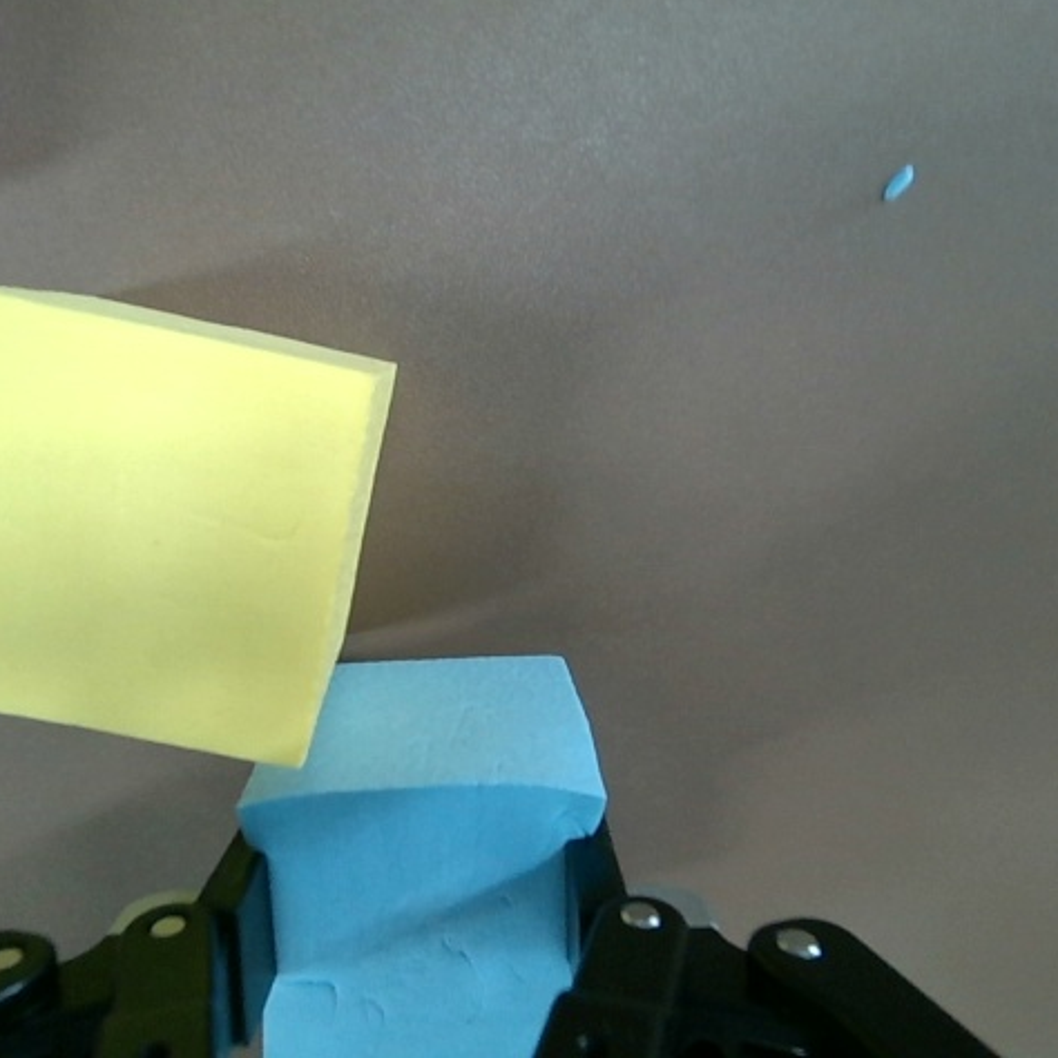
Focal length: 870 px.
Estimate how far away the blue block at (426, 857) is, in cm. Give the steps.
Physical span: about 4.5 cm
Edge pixels: (268, 857), (563, 857)
Apparent span = 563 - 268 = 295 px
Distance from the camera = focal length * physical span / apparent span = 870 * 4.5 / 295 = 13.3 cm
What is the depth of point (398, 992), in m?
0.14
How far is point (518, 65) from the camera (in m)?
0.16
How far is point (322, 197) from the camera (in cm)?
16.7
